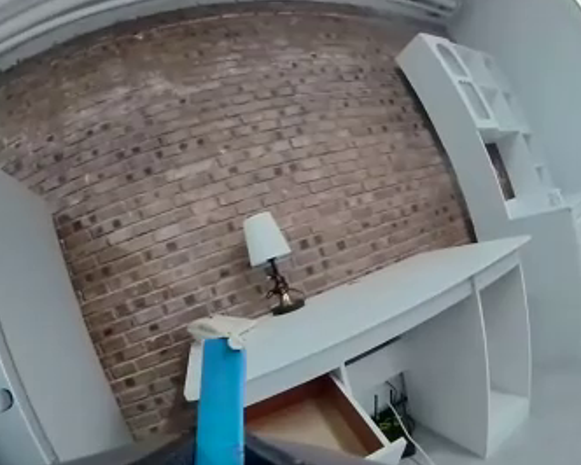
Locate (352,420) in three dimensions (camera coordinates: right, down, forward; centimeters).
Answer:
(16.4, 40.6, 50.9)

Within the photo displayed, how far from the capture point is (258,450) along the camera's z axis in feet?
0.25

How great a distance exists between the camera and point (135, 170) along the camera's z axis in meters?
1.01

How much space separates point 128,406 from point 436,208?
73.88 inches

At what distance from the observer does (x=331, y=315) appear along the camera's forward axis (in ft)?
2.36

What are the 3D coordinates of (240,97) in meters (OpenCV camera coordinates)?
(-0.211, -0.666, 1.274)

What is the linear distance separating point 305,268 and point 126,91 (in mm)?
1171

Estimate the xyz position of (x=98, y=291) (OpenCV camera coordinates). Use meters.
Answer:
(-0.745, 0.198, 0.843)

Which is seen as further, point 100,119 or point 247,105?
point 247,105

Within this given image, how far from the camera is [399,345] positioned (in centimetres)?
111.7

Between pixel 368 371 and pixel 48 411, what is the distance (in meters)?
1.16

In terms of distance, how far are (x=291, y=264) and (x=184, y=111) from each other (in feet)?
2.79

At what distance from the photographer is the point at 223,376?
9.4 centimetres

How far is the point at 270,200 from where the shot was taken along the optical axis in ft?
3.91

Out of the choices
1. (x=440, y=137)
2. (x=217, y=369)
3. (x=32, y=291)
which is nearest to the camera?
(x=217, y=369)

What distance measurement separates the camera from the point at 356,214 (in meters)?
1.34

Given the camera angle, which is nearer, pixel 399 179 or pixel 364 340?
pixel 364 340

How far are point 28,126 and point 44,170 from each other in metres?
0.29

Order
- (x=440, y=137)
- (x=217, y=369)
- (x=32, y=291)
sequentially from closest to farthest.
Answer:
1. (x=217, y=369)
2. (x=32, y=291)
3. (x=440, y=137)

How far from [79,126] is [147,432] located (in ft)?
4.64

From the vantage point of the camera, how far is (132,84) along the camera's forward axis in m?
1.11

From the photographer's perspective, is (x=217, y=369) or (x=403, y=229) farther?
(x=403, y=229)

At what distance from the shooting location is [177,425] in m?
0.81
